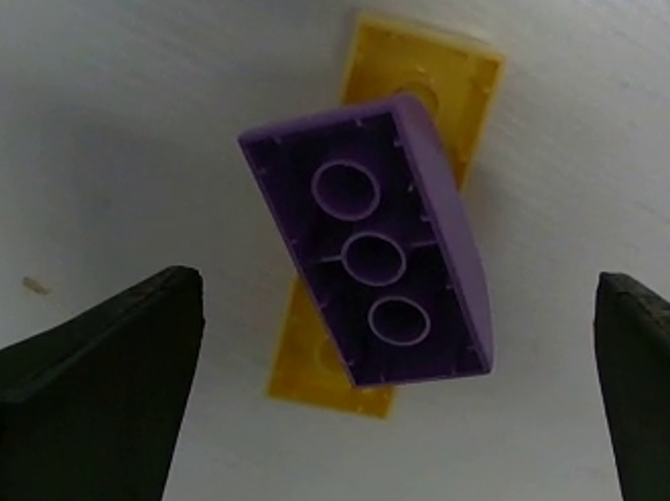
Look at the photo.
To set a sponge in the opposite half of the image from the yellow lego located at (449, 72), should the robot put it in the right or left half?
left

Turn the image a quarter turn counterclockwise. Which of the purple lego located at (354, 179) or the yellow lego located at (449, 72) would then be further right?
the purple lego

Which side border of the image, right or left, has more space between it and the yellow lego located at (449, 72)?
left

